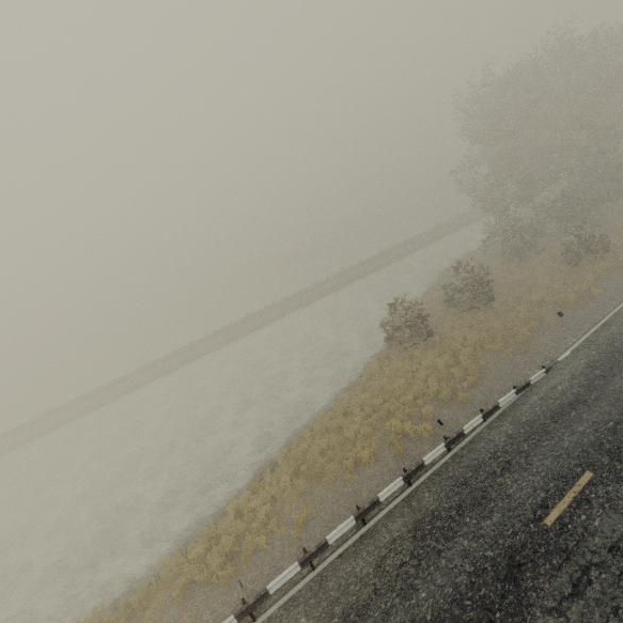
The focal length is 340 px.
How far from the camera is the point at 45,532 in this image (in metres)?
19.1

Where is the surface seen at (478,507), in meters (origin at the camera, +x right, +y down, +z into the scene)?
(4.99, 5.83, 10.21)

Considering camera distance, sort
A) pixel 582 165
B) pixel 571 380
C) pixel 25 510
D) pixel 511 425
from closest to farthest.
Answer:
pixel 511 425 → pixel 571 380 → pixel 25 510 → pixel 582 165

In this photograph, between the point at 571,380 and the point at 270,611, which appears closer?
the point at 270,611

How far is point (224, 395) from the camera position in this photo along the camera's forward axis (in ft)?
86.3

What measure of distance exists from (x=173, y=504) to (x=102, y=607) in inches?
186

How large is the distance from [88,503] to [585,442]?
79.1 ft

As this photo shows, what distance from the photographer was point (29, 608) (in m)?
14.6

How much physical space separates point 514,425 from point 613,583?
17.5ft

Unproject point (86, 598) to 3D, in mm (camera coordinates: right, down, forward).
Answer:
(-8559, 10942, 13729)

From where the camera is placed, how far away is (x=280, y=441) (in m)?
18.0

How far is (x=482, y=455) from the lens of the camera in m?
11.8

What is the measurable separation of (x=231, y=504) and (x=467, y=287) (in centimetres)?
1813

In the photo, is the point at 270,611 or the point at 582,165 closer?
the point at 270,611

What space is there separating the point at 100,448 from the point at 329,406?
19021mm

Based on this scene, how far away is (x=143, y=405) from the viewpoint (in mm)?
31485

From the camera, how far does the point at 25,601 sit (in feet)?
49.5

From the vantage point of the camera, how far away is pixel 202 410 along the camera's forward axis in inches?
1001

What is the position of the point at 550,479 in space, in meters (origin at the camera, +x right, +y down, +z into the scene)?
(7.13, 4.99, 10.08)

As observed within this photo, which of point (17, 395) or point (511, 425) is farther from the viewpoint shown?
point (17, 395)

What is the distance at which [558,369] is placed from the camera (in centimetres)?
1427

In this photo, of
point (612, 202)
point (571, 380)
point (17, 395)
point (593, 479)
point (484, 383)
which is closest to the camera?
point (593, 479)
